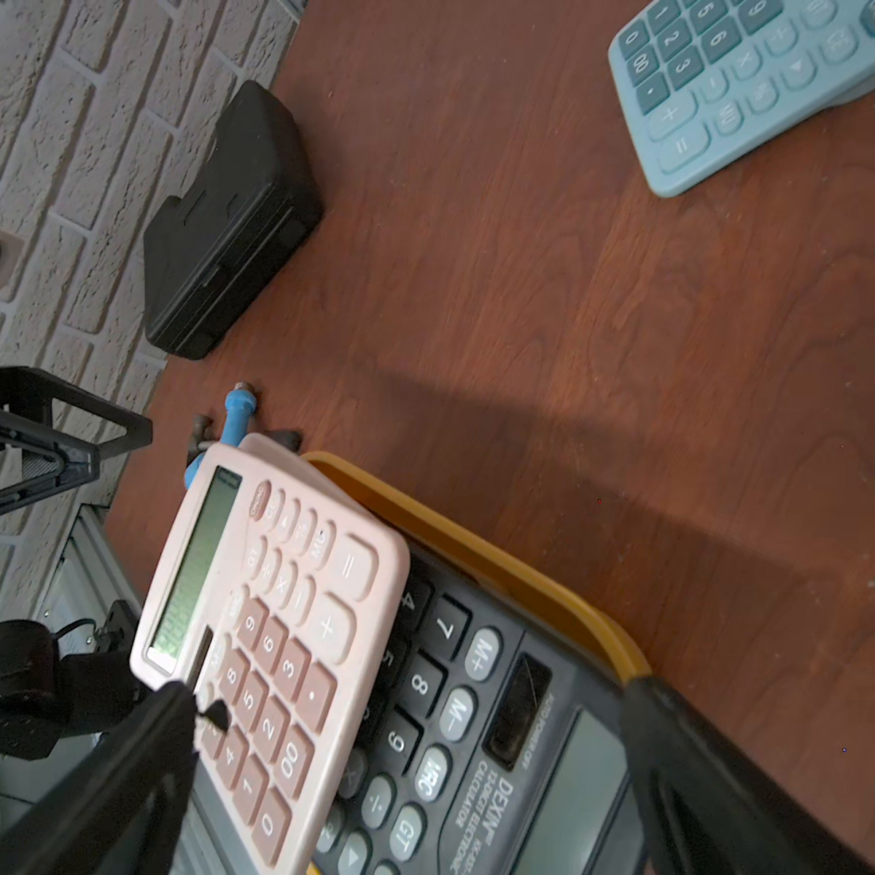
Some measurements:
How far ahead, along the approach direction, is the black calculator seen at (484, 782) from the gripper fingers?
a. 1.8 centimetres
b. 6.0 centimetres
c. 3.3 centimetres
c.
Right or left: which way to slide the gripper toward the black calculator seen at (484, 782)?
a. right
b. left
a.
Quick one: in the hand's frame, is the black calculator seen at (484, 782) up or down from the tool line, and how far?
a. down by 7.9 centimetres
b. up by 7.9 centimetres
a.
